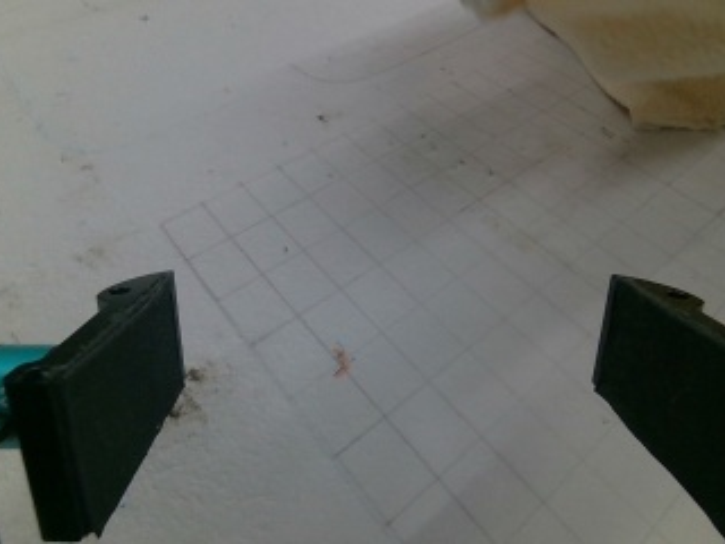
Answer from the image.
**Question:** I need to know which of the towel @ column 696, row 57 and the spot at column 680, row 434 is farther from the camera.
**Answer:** The towel @ column 696, row 57 is the more distant one.

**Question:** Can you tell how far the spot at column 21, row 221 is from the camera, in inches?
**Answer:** Its depth is about 7.7 inches.

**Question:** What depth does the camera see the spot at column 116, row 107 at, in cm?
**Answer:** That's 24.6 centimetres.

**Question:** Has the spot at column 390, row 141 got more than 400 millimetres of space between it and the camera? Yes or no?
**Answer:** no

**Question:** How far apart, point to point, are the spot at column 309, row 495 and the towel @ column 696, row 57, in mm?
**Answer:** I get 262 millimetres.

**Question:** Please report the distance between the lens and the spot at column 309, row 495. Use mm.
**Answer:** Approximately 141 millimetres.

